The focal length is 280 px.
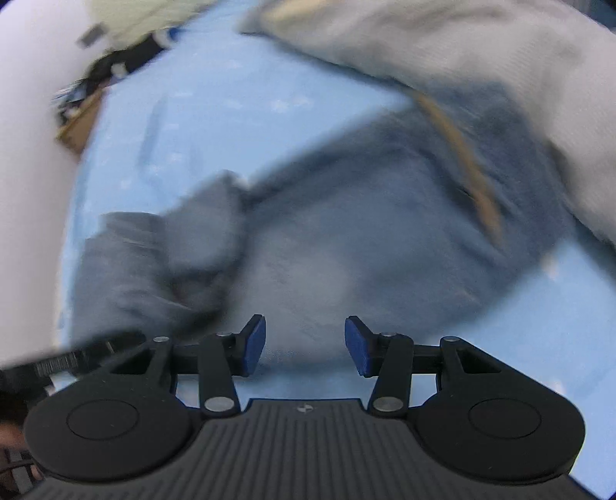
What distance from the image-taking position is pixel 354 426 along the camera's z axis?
0.166ft

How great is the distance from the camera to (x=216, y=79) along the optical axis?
559 millimetres

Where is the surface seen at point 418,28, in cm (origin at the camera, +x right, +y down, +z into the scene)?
(15.6, -31.1, 28.0)

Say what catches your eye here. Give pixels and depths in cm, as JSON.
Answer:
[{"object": "cardboard box", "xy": [77, 127], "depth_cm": 94.9}, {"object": "jeans", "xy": [346, 246], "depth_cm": 27.3}]

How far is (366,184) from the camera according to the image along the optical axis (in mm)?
278

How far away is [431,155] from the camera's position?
24.4cm

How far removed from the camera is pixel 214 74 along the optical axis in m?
0.58

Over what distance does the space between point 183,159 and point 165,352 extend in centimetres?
47.9

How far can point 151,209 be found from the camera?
0.45 metres

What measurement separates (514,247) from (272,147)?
34.4cm

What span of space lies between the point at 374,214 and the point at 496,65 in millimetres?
238

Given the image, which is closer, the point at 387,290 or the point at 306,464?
the point at 306,464

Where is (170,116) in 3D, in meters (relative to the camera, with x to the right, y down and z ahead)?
(-0.319, -0.324, 0.563)

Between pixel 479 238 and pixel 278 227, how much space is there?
0.21 metres

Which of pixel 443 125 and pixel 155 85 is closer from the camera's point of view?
pixel 443 125

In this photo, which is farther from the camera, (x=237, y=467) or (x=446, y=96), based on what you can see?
(x=446, y=96)

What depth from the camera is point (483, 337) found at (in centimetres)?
23.1

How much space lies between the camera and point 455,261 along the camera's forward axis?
233 mm
